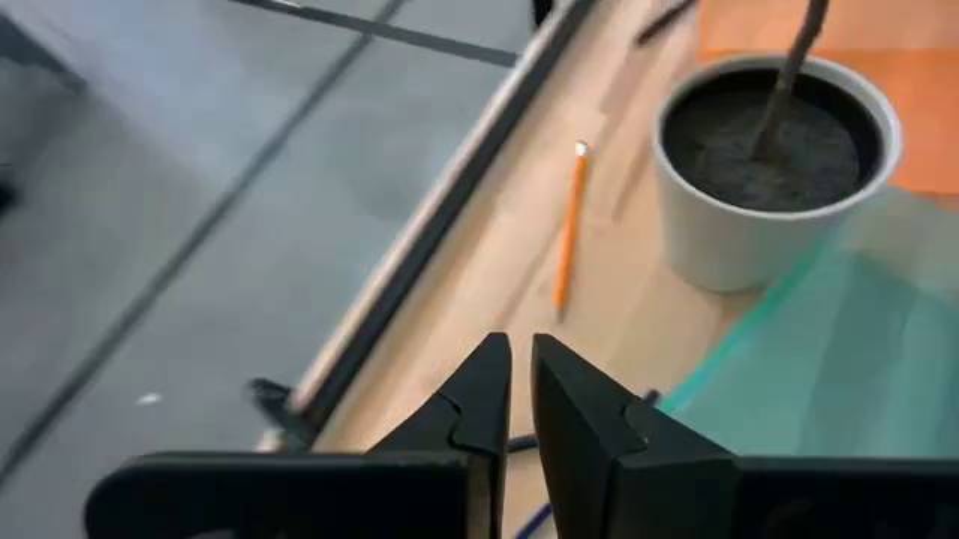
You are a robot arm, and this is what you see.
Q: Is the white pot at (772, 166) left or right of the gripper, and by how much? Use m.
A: right: 0.169
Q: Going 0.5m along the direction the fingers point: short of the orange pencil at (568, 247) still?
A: No.
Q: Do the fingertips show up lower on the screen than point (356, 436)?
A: No.
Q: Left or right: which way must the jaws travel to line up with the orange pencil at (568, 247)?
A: right
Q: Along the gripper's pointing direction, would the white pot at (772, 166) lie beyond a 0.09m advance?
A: Yes.
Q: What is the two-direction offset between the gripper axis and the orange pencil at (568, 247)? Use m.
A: right: 0.064 / down: 0.069
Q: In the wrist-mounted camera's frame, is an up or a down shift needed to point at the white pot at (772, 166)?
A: up
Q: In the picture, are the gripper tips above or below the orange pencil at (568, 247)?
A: Below.
